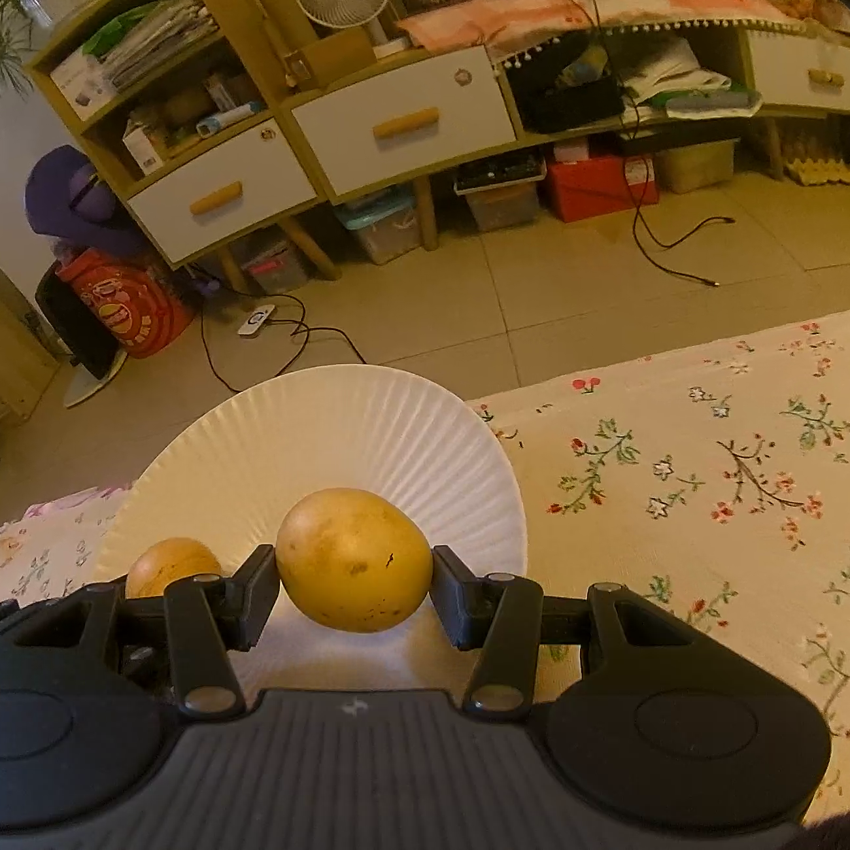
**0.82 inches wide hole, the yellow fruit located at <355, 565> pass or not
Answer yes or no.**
No.

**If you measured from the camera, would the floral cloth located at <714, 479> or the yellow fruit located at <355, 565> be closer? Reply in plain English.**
Between the yellow fruit located at <355, 565> and the floral cloth located at <714, 479>, the nearer to the camera turns out to be the yellow fruit.

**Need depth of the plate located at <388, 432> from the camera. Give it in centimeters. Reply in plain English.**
From the viewpoint of this photo, the plate located at <388, 432> is 21.9 centimeters away.

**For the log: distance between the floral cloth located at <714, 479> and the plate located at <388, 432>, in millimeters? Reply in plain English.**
The 3D distance between the floral cloth located at <714, 479> and the plate located at <388, 432> comes to 148 millimeters.

